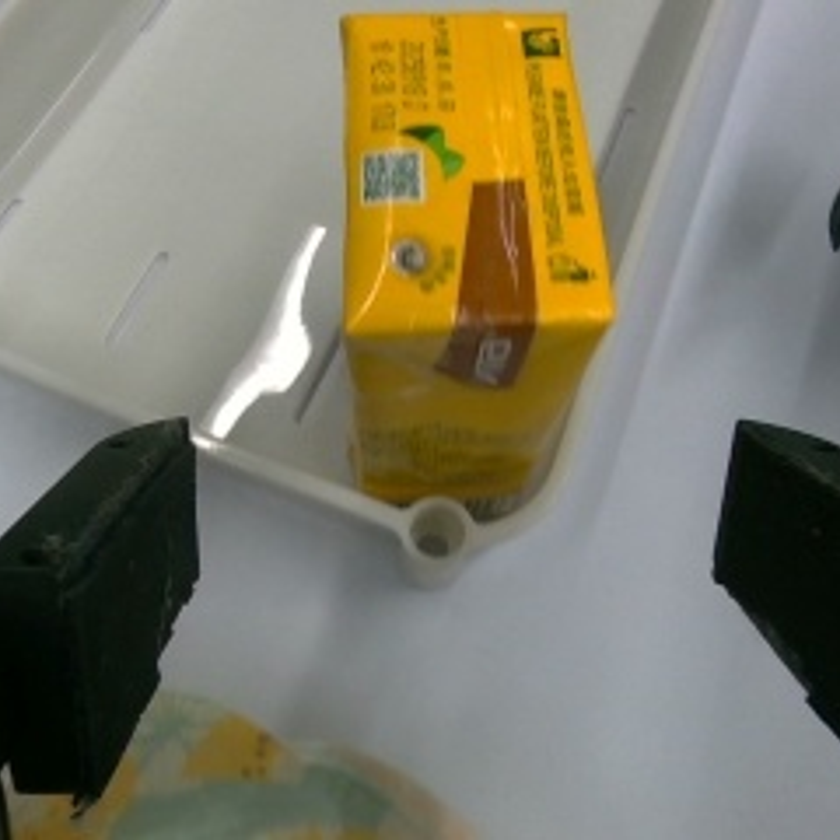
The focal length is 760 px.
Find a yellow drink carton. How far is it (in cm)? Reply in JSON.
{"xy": [477, 316], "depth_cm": 11.3}
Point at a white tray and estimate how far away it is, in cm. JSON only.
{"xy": [85, 218], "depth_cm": 25.0}
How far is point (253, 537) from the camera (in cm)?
21.0
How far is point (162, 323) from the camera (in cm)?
23.4
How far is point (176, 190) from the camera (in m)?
0.253
